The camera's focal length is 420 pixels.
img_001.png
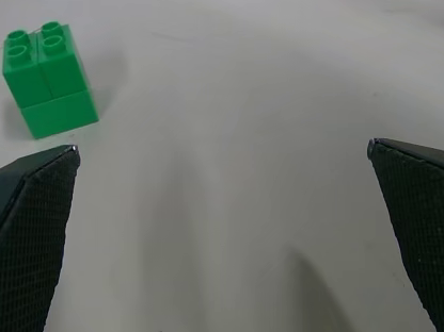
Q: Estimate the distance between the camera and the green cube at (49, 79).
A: Its depth is about 6.5 inches.
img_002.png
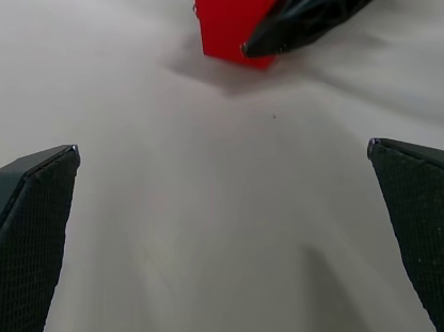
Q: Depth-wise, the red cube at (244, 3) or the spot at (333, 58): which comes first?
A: The red cube at (244, 3) sits closer.
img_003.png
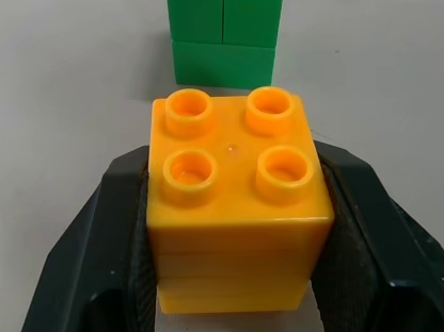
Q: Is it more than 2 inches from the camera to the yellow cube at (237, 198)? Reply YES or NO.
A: YES.
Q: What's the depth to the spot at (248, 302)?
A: 3.2 inches from the camera.
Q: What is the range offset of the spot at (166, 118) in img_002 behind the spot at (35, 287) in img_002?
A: Estimated 3.7 inches.
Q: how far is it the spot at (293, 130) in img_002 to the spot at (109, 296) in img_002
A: It comes to 3.5 inches.
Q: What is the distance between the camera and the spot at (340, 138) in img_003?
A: Depth: 4.3 inches.
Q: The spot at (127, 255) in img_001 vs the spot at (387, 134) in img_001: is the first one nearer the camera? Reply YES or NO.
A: YES.
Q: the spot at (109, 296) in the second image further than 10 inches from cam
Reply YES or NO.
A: NO.
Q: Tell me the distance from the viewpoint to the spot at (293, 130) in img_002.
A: Somewhere near 6.4 inches.
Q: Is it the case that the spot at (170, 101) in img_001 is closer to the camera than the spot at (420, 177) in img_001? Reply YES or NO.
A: NO.
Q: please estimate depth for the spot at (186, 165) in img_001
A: Depth: 6.5 inches.
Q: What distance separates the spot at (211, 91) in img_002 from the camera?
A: 7.0 inches from the camera.
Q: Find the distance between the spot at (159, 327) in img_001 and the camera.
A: Somewhere near 4.7 inches.
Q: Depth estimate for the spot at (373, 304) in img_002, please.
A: It's about 4.6 inches away.
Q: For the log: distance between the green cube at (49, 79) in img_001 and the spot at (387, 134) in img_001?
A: About 5.4 inches apart.
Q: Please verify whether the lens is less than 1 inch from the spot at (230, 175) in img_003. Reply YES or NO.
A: NO.
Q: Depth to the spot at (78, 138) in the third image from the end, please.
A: The depth is 7.2 inches.
